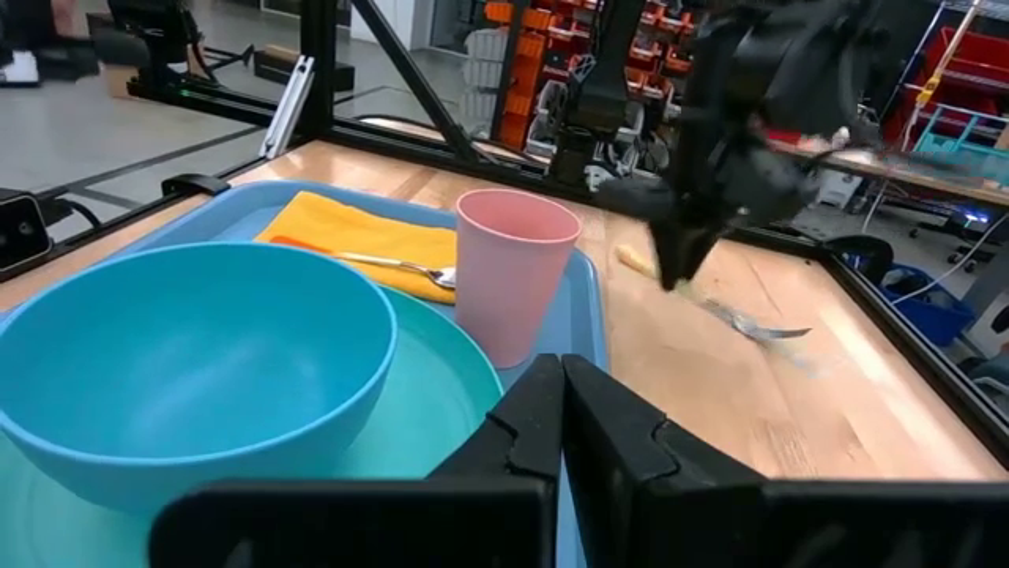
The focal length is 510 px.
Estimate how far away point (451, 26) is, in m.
4.701
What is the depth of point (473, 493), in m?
0.035
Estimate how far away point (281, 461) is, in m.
0.182
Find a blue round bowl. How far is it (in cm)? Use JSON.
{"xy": [194, 363], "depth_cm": 26.8}
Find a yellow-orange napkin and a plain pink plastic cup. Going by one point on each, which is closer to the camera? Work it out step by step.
Yellow-orange napkin: at (320, 226), depth ≈ 45.9 cm
Plain pink plastic cup: at (538, 226), depth ≈ 34.6 cm
Compare the depths: 34.6 < 45.9
Closer: plain pink plastic cup
